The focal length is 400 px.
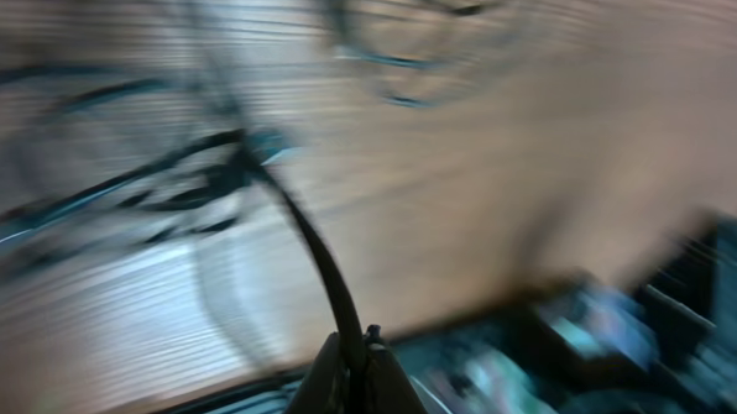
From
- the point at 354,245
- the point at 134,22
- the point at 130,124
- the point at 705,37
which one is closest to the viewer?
the point at 134,22

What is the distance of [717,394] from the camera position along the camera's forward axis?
0.965 ft

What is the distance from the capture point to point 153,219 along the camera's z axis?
0.283m

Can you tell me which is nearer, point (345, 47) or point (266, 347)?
point (345, 47)

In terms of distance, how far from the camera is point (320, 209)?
13.38 inches

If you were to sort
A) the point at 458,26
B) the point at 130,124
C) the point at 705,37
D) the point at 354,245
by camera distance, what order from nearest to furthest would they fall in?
the point at 130,124 < the point at 458,26 < the point at 354,245 < the point at 705,37

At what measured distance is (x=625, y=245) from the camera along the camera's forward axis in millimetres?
590

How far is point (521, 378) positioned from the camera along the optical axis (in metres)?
0.451

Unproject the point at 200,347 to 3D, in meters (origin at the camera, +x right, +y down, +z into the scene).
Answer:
(-0.148, 0.125, 0.351)

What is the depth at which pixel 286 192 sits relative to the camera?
31.8 cm

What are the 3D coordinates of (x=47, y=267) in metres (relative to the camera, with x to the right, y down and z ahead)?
(-0.218, 0.041, 0.266)

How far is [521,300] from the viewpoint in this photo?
534mm

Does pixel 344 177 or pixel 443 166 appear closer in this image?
pixel 344 177

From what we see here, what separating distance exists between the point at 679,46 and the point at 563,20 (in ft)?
0.612

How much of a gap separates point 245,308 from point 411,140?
0.679 ft

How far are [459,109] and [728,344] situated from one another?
250mm

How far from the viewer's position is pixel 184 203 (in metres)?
0.287

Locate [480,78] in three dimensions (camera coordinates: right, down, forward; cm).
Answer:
(9.7, -11.1, 34.9)

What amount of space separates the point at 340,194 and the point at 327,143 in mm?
48

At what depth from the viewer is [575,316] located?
0.539 metres

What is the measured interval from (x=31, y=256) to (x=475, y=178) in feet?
1.190

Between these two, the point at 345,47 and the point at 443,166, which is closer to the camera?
the point at 345,47

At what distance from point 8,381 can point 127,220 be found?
0.156 m
